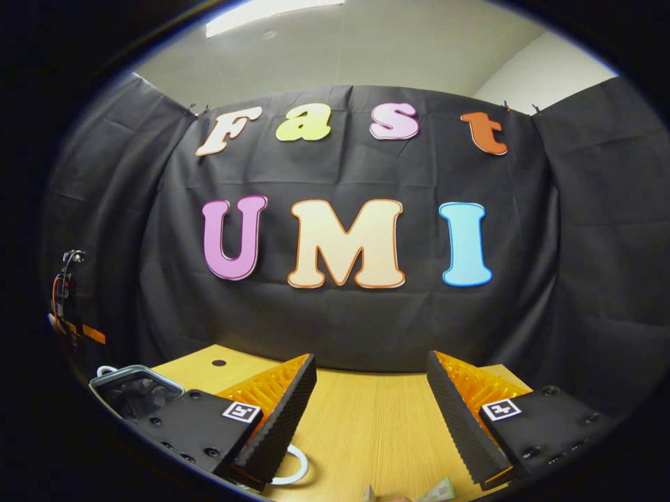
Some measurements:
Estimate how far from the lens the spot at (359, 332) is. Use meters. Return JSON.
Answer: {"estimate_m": 0.643}
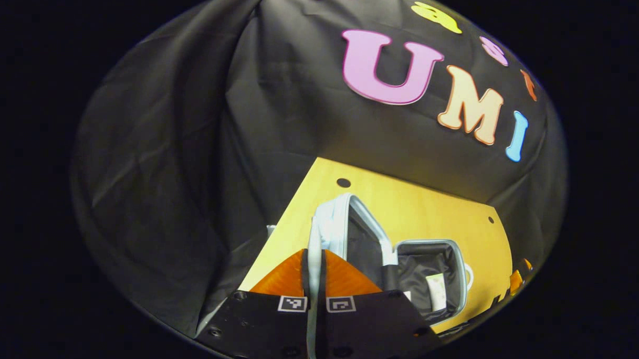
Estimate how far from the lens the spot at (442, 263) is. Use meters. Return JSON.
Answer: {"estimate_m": 0.337}
